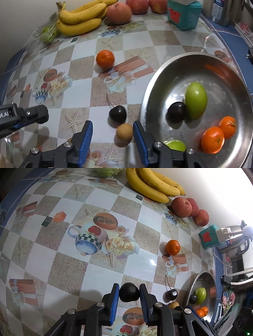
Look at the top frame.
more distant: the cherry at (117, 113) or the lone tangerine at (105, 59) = the lone tangerine
